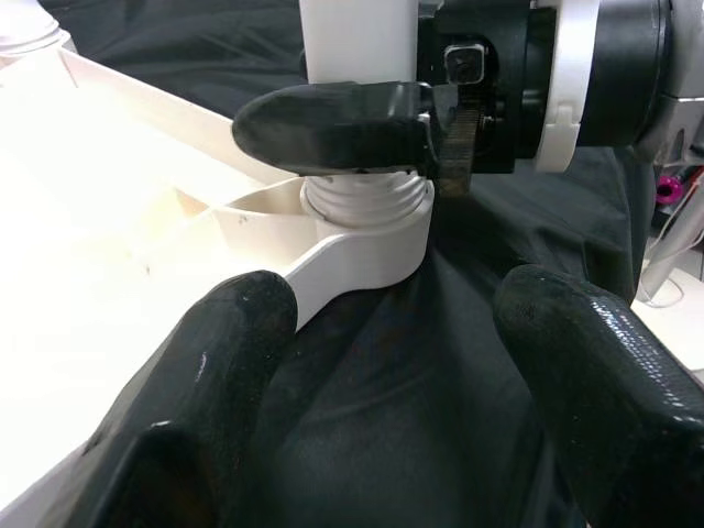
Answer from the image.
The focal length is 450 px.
Q: Locate a corner socket and estimate the distance from the camera (centimeters). Return JSON.
A: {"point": [370, 232], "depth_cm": 16.4}
